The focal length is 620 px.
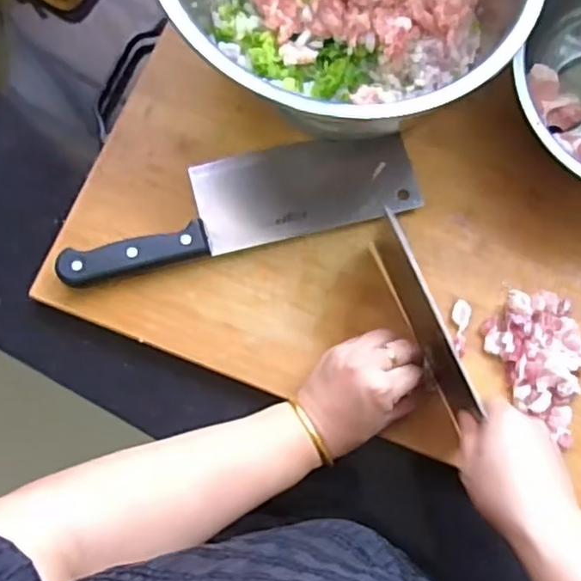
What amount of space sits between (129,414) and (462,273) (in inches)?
11.36

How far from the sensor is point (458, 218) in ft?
1.677

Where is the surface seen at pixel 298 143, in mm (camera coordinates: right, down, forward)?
(11, -118, 533)

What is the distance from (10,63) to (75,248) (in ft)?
0.639

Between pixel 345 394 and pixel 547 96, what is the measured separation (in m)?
0.315

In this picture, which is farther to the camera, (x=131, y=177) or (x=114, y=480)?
(x=131, y=177)

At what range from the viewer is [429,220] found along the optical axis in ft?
1.674

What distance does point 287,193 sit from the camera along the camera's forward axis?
1.690 feet

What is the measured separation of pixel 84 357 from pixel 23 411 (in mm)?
1135

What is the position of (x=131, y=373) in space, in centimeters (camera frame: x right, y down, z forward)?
(-12.0, 6.8, 50.6)

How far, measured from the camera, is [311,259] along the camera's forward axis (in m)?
0.508

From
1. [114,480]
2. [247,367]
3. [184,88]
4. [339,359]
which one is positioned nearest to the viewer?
[114,480]

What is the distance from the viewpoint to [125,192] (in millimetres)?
528

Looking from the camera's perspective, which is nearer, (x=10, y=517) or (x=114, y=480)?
(x=10, y=517)

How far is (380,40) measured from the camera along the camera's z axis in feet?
1.650

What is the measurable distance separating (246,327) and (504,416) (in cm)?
21.1

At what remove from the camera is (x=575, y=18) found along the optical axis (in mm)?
491

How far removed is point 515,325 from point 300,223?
190mm

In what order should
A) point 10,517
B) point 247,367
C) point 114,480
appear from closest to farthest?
point 10,517 → point 114,480 → point 247,367

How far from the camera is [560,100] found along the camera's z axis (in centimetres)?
52.2

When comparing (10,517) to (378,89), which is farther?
(378,89)

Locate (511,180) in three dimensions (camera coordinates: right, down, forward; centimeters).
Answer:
(18.9, -9.1, 51.6)

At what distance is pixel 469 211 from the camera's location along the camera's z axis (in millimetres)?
511
